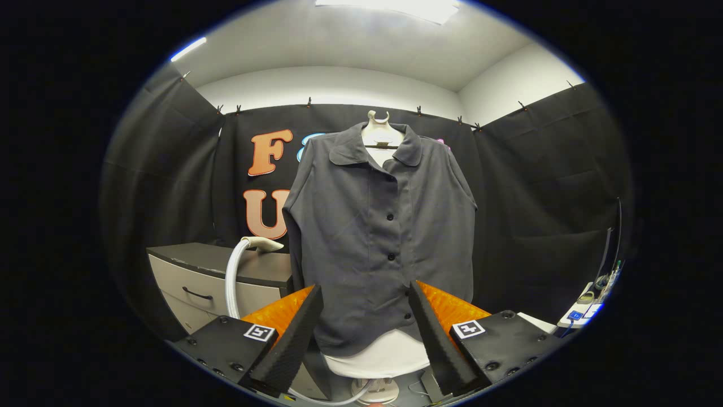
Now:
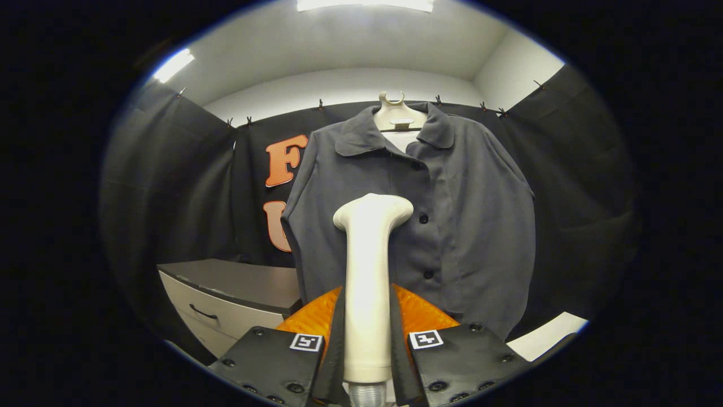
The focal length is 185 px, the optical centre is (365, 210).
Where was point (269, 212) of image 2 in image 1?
[248, 199]
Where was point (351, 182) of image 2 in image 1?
[339, 185]
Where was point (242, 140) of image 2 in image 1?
[228, 127]
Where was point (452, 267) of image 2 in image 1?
[408, 253]
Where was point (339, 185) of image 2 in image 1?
[330, 186]
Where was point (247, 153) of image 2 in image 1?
[232, 141]
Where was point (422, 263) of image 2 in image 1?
[387, 248]
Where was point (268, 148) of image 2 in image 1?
[253, 138]
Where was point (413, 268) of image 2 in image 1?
[380, 251]
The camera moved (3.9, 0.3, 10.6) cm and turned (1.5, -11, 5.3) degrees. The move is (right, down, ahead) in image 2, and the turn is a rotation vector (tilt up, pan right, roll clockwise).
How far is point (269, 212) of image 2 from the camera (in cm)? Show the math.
Match in image 1: (248, 199)
Lens distortion: too large to triangulate
Depth ≈ 95.2 cm
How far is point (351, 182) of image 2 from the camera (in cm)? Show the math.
Match in image 1: (339, 185)
Lens distortion: small
Corrected for the turn = (339, 185) rotated by (-1.5, 11, -5.3) degrees = (373, 191)
Disparity in x = 373 − 351 = 22 px
Pixels from centre = 373 − 365 = 8 px
Depth = (focal length × move right − pixels from centre × move ahead) / disparity = (185 × 3.9 − 8 × 10.6) / 22 = (721.5 − 84.8) / 22 = 636.7 / 22 = 28.9 cm
